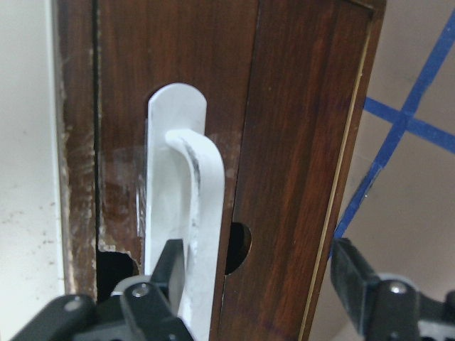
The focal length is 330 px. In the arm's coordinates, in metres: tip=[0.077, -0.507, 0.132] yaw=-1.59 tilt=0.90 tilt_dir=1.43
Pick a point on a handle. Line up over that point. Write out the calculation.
Handle: at (195, 212)
Spot straight below the gripper: (395, 208)
Error right in the image ≈ -0.003 m
Error up in the image ≈ 0.022 m
Image right, in the arm's axes = (cos(yaw), sin(yaw)) = (cos(-1.59), sin(-1.59)) = (-0.019, -1.000)
Image up, in the arm's axes = (-sin(yaw), cos(yaw)) = (1.000, -0.019)
Move = error right * image right + error up * image up = -0.003 * (-0.019, -1.000) + 0.022 * (1.000, -0.019) = (0.022, 0.003) m
New position = tip + move = (0.077, -0.507) + (0.022, 0.003) = (0.099, -0.504) m
Distance to move = sqrt(0.022^2 + 0.003^2) = 0.022 m
Lined up before moving (within 0.02 m)? 0.022 >= 0.02, so no
